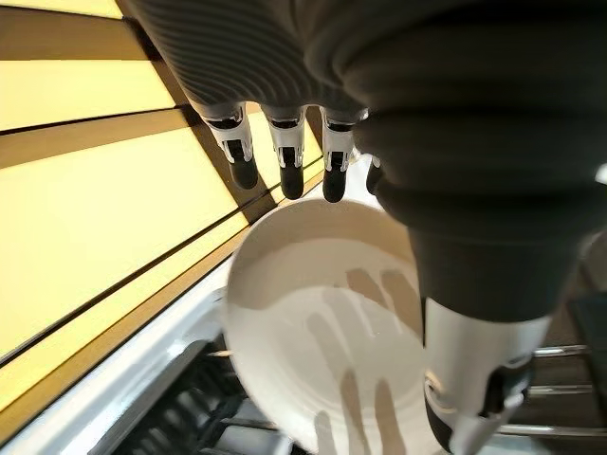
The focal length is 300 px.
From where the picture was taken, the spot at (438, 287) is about 6.8 centimetres away.
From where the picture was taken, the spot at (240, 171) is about 16.2 centimetres away.
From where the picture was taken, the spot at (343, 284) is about 23.5 centimetres away.
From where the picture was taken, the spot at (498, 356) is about 6.7 centimetres away.
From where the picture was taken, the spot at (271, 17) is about 6.3 centimetres away.
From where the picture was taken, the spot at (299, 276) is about 24.0 centimetres away.
